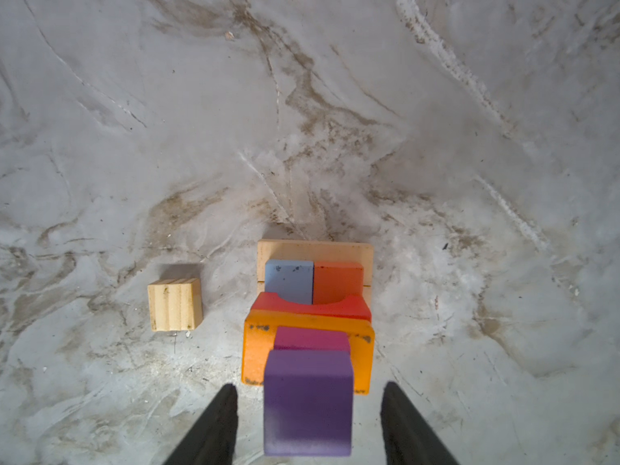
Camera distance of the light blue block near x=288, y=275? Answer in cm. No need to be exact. 16 centimetres
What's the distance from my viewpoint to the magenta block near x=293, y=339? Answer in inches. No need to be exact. 4 inches
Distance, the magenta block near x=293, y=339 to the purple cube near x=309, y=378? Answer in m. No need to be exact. 0.02 metres
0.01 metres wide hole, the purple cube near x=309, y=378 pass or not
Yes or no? No
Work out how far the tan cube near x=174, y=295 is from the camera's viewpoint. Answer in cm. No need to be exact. 18 centimetres
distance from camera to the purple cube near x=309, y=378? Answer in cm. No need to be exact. 9 centimetres
